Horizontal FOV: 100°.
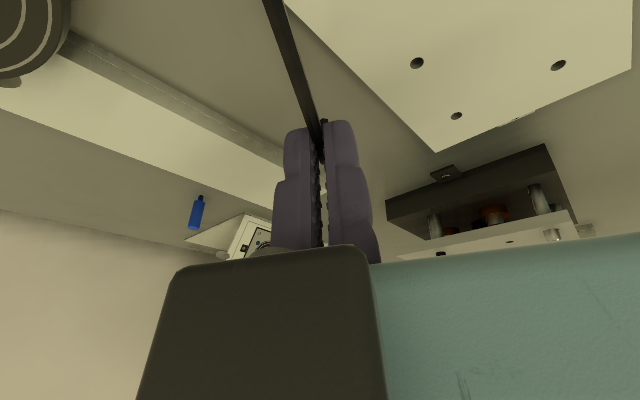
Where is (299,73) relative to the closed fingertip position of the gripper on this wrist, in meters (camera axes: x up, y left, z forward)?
(0.014, 0.005, -0.031)

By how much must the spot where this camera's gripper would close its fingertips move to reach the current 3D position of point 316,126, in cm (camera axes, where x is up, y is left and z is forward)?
(0.2, 0.0, -1.4)

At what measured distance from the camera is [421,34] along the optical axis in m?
0.13

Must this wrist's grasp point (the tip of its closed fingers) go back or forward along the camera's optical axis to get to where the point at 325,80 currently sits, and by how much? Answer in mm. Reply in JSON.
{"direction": "forward", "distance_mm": 63}

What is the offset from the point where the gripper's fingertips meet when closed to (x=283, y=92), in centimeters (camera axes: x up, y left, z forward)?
(4.9, 2.4, 7.2)

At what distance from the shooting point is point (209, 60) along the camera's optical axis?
0.549 ft

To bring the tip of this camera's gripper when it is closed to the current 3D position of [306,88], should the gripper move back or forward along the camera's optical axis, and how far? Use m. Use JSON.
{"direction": "back", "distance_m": 0.026}

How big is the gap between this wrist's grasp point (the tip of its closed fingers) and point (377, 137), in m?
0.13

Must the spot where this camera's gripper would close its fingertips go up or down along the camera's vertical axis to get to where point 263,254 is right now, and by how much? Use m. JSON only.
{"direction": "down", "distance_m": 0.035}

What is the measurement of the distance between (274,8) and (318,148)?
0.169 ft

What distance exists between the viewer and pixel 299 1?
0.396 ft

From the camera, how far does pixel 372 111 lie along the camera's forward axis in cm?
20.3

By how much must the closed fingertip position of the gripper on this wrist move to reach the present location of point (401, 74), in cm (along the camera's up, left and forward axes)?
(4.6, -4.8, 3.7)

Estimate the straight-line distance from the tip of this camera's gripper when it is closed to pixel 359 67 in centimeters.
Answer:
6.3

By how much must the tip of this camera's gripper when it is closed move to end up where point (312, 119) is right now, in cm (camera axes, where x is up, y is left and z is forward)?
(0.4, 0.1, -1.7)

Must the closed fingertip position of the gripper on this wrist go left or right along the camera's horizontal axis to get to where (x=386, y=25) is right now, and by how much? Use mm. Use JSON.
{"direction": "right", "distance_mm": 34}

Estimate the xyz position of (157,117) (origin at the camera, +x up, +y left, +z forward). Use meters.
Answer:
(0.057, 0.112, 0.184)

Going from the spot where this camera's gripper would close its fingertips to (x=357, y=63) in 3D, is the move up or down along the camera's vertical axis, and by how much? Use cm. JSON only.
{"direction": "up", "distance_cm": 4.9}
